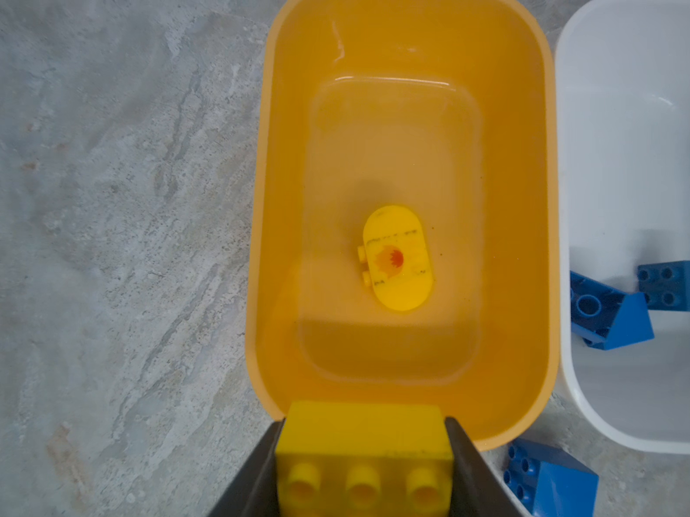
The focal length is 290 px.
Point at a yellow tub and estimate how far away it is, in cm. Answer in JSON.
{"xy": [407, 104], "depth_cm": 22.7}
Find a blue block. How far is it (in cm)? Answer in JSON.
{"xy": [549, 480], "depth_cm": 18.2}
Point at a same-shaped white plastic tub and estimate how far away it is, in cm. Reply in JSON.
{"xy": [671, 71], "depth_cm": 21.3}
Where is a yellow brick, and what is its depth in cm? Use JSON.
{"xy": [363, 458], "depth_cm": 7.8}
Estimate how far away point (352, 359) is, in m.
0.21
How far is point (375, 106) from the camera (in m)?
0.23
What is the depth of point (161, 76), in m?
0.23
